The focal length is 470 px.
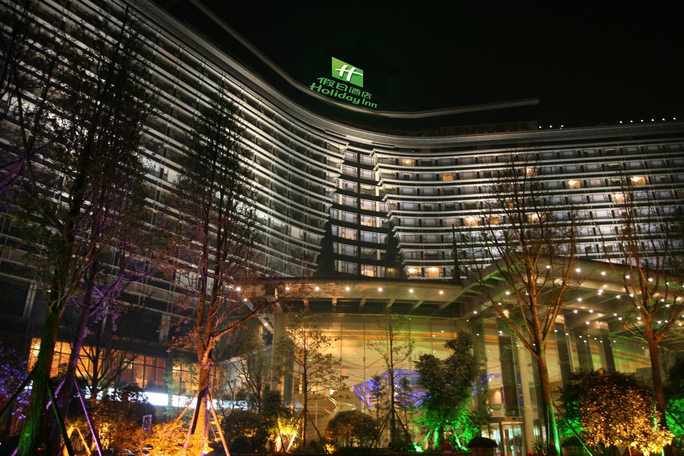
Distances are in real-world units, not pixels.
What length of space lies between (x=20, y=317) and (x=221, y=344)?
19.4 meters

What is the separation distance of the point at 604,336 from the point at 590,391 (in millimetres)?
26632

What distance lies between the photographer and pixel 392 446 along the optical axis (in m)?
29.3

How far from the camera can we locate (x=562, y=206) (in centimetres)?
7736

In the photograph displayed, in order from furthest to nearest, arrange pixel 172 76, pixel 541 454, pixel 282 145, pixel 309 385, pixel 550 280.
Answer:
pixel 282 145 → pixel 172 76 → pixel 309 385 → pixel 550 280 → pixel 541 454

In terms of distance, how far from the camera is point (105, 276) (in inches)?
833

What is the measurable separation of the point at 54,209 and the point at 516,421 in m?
34.7

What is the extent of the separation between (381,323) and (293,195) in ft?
142

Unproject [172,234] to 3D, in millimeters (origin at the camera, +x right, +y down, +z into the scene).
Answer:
(-5349, 207, 14986)

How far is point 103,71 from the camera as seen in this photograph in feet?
44.8

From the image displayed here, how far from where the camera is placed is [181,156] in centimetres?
6123

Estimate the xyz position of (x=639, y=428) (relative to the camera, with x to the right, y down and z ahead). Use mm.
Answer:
(8837, 5939, 13693)

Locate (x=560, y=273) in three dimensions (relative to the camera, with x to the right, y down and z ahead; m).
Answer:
(12.78, 2.70, 27.32)

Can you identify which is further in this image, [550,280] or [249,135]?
[249,135]

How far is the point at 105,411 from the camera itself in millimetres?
21240

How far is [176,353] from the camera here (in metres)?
59.0

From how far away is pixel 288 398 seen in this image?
35180 mm

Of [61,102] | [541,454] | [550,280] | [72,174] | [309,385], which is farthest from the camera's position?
[309,385]

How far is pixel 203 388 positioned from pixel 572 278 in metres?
20.9

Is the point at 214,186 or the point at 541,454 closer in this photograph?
the point at 214,186

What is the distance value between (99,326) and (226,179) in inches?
721

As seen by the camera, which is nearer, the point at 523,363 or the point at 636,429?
the point at 636,429

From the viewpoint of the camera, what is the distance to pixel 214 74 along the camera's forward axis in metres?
69.1
